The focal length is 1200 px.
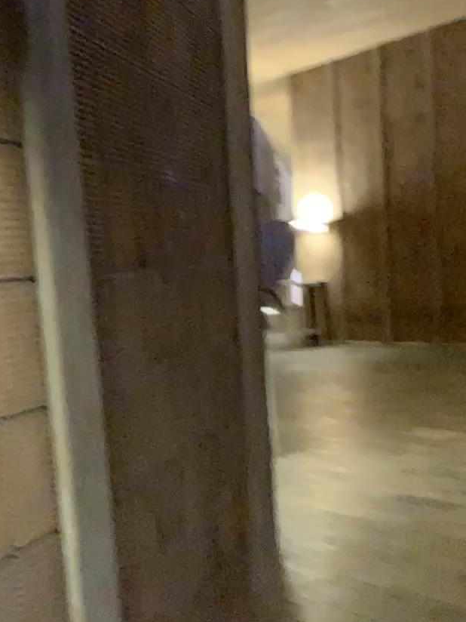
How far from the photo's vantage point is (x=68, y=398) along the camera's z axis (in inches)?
98.8

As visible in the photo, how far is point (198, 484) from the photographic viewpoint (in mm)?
3749

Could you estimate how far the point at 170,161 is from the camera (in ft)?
11.6

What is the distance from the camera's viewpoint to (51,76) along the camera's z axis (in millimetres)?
2492

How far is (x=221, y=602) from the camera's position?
410 cm

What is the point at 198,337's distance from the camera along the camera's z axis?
3797 millimetres

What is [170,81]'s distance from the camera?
11.9ft

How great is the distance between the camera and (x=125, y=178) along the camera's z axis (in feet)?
10.3

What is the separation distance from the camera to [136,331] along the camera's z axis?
3.15m
